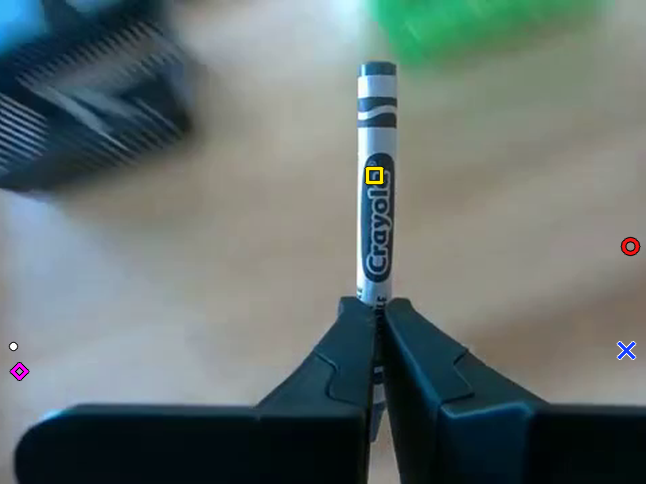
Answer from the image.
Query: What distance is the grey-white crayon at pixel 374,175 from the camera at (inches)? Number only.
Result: 3.8
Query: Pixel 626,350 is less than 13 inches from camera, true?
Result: yep
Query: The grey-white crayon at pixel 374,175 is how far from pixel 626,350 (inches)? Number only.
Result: 6.3
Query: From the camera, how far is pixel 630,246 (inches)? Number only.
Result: 7.7
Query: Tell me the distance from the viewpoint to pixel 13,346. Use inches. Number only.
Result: 10.7
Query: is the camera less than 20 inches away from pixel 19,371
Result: yep
